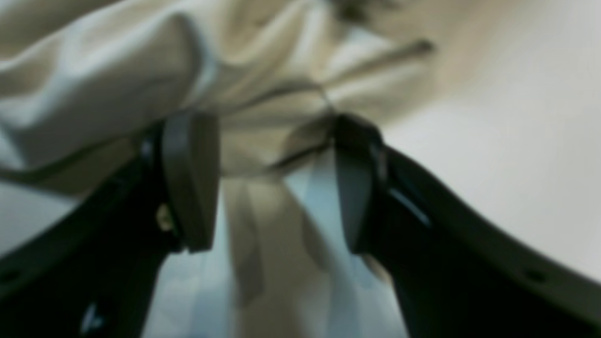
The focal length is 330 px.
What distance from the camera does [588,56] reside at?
121 mm

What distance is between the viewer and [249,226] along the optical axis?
0.412 ft

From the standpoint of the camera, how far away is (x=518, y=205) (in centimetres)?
11.4

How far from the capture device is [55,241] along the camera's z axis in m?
0.060
